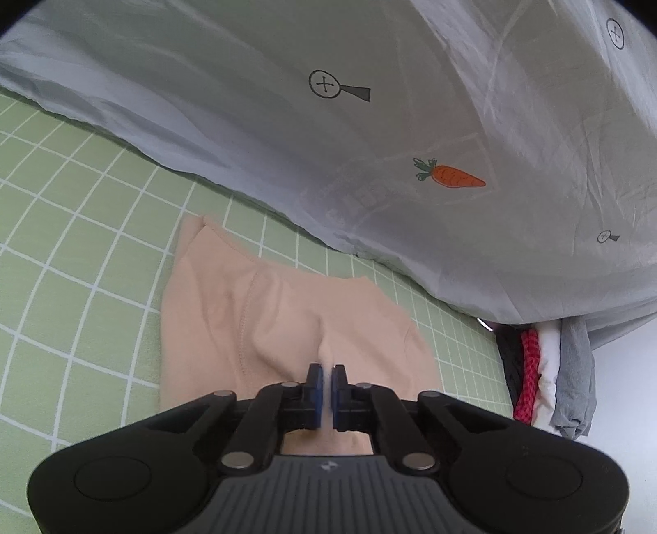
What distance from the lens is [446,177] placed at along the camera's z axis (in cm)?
26.2

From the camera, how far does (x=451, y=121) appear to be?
0.204 m

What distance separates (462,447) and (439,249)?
34.5 centimetres

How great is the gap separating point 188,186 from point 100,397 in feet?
0.612

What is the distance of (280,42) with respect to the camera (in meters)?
0.168

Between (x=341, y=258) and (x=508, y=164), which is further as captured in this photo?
(x=341, y=258)

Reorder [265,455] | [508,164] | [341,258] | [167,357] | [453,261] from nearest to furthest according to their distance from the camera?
[265,455], [167,357], [508,164], [341,258], [453,261]

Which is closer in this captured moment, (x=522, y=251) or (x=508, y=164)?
(x=508, y=164)

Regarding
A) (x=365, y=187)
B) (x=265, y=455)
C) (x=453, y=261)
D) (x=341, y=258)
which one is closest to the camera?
(x=265, y=455)

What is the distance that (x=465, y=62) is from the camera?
0.154 metres

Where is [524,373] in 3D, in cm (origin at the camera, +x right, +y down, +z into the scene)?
(41.9, 15.8, 54.2)

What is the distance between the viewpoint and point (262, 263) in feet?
0.798

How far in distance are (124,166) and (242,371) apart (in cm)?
19.3

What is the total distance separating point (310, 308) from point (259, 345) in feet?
0.218

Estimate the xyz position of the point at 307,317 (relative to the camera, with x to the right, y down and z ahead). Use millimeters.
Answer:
(-15, 14, 226)

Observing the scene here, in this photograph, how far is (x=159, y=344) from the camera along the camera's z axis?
16.7 cm

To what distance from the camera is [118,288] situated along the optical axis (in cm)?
16.1

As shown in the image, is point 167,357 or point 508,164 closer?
point 167,357

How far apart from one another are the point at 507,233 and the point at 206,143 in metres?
0.346

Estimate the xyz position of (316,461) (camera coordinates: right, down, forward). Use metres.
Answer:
(-0.002, 0.036, 0.061)

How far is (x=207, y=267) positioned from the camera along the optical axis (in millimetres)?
204

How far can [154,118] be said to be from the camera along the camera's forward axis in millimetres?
209

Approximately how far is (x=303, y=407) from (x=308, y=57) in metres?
0.234
